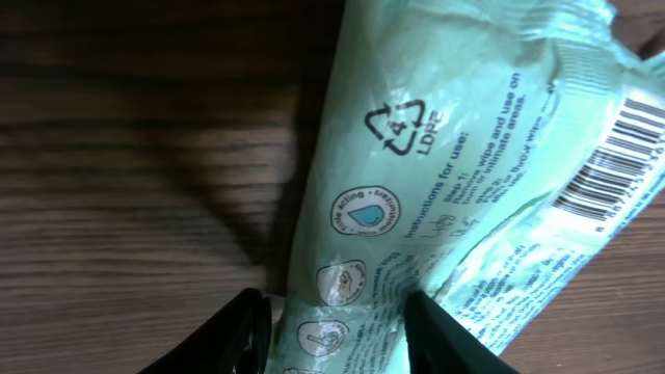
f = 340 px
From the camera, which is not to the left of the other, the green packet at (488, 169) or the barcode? the barcode
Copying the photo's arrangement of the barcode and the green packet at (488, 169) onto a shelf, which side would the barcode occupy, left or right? right
